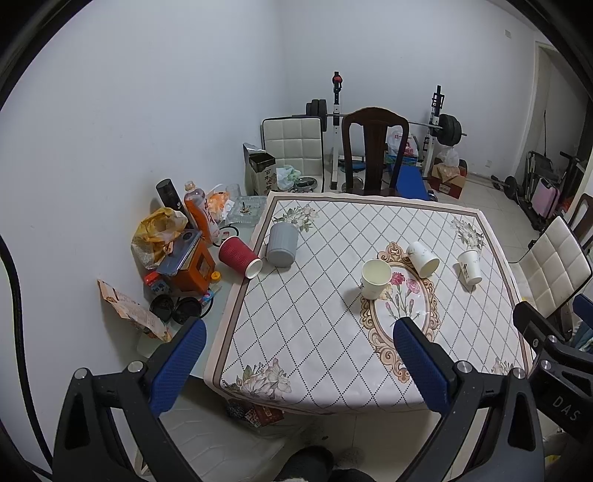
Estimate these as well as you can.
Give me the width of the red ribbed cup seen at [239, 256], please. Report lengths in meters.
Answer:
0.077 m
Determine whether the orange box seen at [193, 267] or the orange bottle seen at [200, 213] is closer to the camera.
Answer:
the orange box
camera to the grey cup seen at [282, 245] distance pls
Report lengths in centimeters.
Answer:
61.5 cm
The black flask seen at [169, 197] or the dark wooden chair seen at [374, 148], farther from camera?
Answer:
the dark wooden chair
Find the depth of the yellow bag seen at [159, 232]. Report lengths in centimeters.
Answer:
57.1 cm
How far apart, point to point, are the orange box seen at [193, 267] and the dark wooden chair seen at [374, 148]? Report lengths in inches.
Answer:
49.1 in
